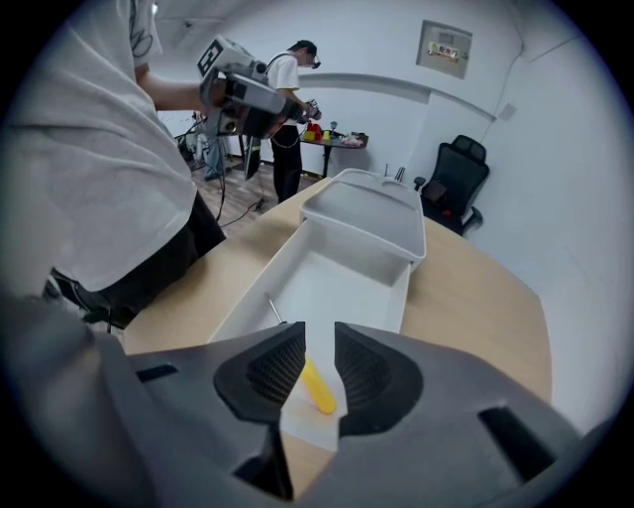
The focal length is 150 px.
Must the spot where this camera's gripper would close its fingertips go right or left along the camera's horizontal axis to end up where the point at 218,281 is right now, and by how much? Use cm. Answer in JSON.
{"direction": "left", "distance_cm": 15.7}

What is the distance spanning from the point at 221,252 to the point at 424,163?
1.869 m

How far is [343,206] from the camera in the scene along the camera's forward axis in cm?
24.1

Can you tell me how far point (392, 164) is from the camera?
148.6 centimetres

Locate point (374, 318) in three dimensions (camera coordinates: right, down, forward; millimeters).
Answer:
(80, 97, 190)

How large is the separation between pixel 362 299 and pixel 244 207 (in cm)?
187.5

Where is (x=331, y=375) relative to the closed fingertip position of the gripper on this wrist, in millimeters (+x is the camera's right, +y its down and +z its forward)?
(24, 96, 39)

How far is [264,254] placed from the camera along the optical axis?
264 millimetres

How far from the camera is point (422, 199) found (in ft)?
3.963

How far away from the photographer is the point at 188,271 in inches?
8.78

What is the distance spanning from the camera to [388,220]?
0.228 m

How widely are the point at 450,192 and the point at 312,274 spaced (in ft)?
5.293

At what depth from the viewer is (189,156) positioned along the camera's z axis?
2717 mm

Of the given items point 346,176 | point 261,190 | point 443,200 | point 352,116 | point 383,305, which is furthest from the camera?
point 261,190

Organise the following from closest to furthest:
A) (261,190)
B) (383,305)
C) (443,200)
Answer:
(383,305), (443,200), (261,190)

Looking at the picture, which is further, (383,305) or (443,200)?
(443,200)

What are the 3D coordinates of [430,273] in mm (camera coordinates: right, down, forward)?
(234, 50, 264)

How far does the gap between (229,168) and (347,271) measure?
132.25 inches

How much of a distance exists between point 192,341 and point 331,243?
0.839 ft

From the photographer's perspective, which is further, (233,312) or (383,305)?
(383,305)

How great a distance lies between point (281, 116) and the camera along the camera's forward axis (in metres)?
0.170

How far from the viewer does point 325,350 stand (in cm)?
16.6

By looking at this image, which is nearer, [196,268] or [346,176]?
[196,268]

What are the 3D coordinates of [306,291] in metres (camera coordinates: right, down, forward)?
(-0.016, 0.063, 0.217)

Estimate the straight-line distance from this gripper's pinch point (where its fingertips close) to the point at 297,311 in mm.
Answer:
99

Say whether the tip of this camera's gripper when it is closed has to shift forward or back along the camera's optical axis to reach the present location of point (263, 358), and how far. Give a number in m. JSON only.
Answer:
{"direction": "back", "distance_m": 0.043}

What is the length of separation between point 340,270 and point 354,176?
0.783 feet
